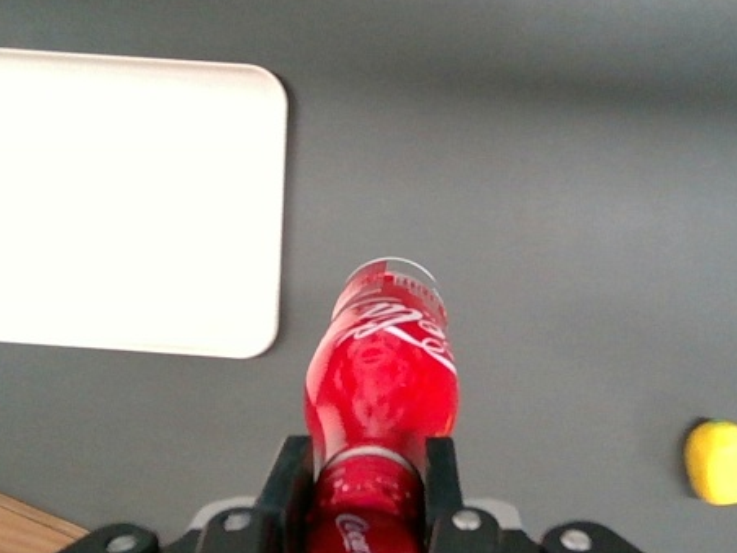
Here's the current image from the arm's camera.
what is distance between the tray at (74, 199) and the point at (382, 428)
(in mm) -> roughly 508 mm
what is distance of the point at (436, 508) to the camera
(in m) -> roughly 0.116 m
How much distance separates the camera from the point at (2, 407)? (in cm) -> roughly 61.6 cm
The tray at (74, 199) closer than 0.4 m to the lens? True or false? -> false
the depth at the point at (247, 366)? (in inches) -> roughly 23.6 in
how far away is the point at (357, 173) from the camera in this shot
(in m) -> roughly 0.567 m
